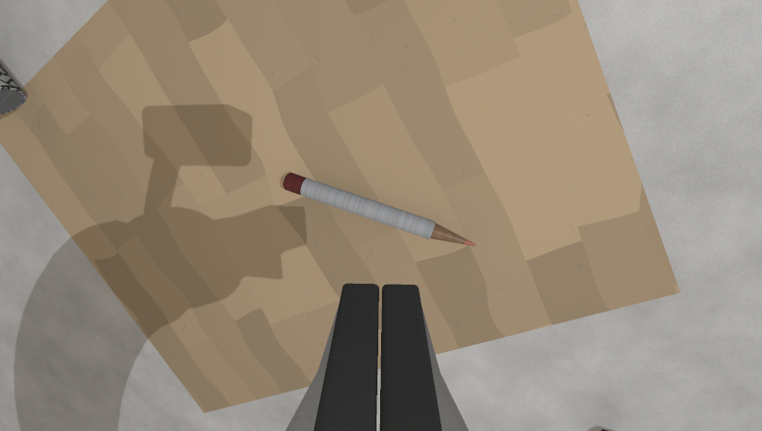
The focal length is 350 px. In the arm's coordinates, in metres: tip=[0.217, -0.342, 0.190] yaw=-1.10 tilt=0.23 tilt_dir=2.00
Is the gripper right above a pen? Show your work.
Pen: pixel (370, 209)
Going straight down, the gripper lands at: (426, 200)
Gap right in the picture ≈ -0.030 m
Gap up in the picture ≈ -0.005 m
Picture right, in the arm's axes = (cos(yaw), sin(yaw)) = (cos(-1.10), sin(-1.10)) = (0.454, -0.891)
Picture up, in the arm's axes = (-sin(yaw), cos(yaw)) = (0.891, 0.454)
Move = gap right × picture right + gap up × picture up = -0.030 × (0.454, -0.891) + (-0.005) × (0.891, 0.454) = (-0.018, 0.024) m
New position = tip + move = (0.217, -0.342) + (-0.018, 0.024) = (0.199, -0.318) m
Length of the move = √((-0.018)² + 0.024²) = 0.030 m
Lined up (within 0.02 m)? 0.030 ≥ 0.02, so no
